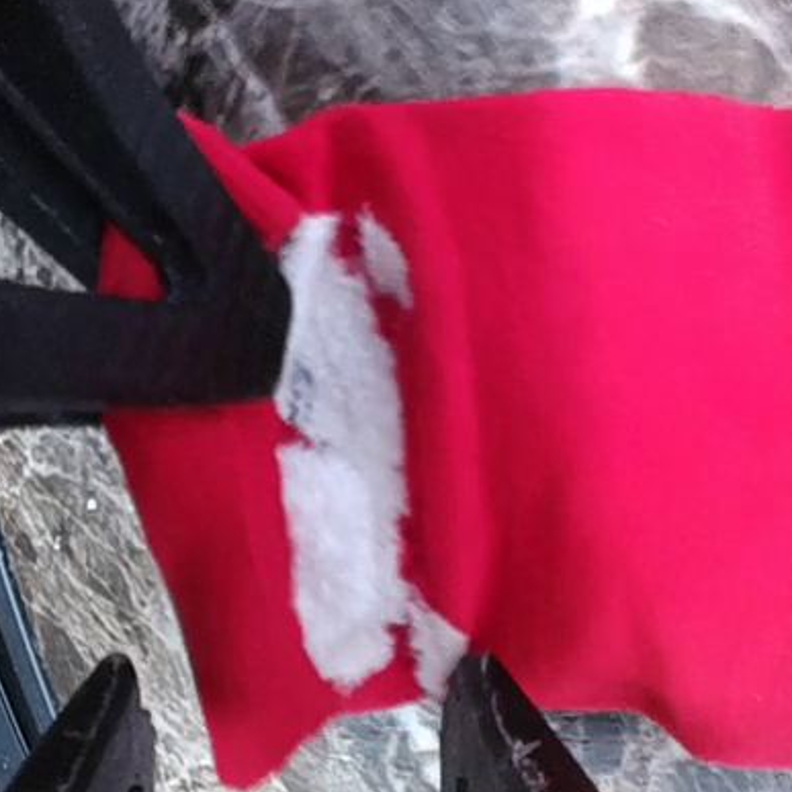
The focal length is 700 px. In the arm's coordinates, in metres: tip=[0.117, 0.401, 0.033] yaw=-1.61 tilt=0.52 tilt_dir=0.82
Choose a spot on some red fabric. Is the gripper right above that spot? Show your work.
Red fabric: pixel (680, 344)
Going straight down, the gripper lands at: (318, 681)
Offset right in the image ≈ 0.037 m
Offset up in the image ≈ 0.043 m
Image right, in the arm's axes = (cos(yaw), sin(yaw)) = (cos(-1.61), sin(-1.61)) = (-0.039, -0.999)
Image up, in the arm's axes = (-sin(yaw), cos(yaw)) = (0.999, -0.039)
Move = offset right × image right + offset up × image up = 0.037 × (-0.039, -0.999) + 0.043 × (0.999, -0.039) = (0.042, -0.039) m
New position = tip + move = (0.117, 0.401) + (0.042, -0.039) = (0.159, 0.362) m
Length of the move = √(0.042² + (-0.039)²) = 0.057 m
Lined up (within 0.02 m)? 0.057 ≥ 0.02, so no
